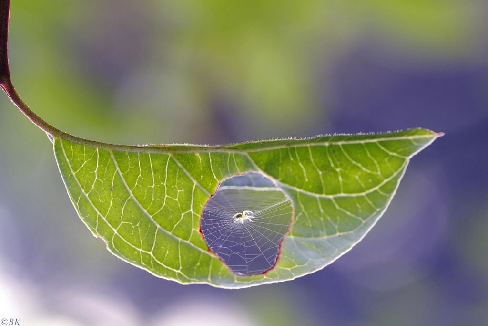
**Along the viewing direction, how far away is the green leaf at (188, 179)?**
10.4 centimetres

**What is the distance between the camera and the surface at (171, 152)?**
10.5 centimetres

**Is the surface at (84, 196) less than 20 centimetres from the camera? Yes or no?**
Yes

**At what distance from the camera does the surface at (301, 238) appear?**
9.8 centimetres

